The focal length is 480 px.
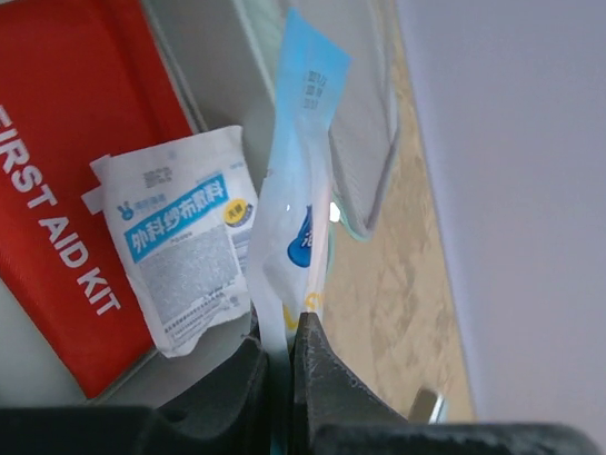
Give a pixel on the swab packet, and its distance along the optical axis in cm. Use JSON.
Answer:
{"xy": [297, 183], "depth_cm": 12.2}

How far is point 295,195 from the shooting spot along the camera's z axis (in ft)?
0.402

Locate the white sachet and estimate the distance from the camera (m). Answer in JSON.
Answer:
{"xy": [178, 244], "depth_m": 0.267}

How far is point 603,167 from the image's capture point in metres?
0.469

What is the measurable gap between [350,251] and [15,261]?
295mm

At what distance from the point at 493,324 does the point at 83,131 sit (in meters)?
0.583

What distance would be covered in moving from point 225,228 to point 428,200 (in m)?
0.342

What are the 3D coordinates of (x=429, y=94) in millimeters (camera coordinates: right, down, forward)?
(143, -150, 539)

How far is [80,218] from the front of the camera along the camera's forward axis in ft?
0.803

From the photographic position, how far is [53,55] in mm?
232

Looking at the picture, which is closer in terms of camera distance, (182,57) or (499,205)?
(182,57)

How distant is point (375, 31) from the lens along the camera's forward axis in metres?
0.407

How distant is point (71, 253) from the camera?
241 mm

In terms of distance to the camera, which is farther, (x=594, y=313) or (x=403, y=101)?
(x=594, y=313)

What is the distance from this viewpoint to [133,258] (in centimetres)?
24.6

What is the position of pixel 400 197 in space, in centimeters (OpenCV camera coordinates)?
(10.7, -3.2, 52.0)

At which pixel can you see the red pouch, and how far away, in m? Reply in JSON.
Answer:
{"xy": [28, 171], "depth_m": 0.227}

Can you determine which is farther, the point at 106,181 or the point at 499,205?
the point at 499,205

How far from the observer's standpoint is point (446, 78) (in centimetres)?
52.2
